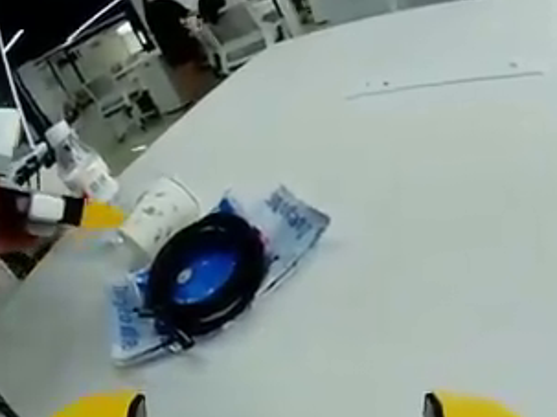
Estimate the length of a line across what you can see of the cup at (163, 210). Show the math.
Actual size ≈ 8.4 cm
Opposite edges: (129, 240), (188, 190)
Size in pixels = sqrt((188 - 129)^2 + (240 - 190)^2) = 77 px
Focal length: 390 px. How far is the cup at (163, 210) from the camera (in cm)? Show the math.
Depth = focal length * actual size / size in pixels = 390 * 8.4 / 77 = 42.5 cm
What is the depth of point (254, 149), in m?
0.545
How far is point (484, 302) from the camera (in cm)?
21.6
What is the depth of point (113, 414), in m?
0.087
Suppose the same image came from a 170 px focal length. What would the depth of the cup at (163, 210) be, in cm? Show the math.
Depth = focal length * actual size / size in pixels = 170 * 8.4 / 77 = 18.5 cm
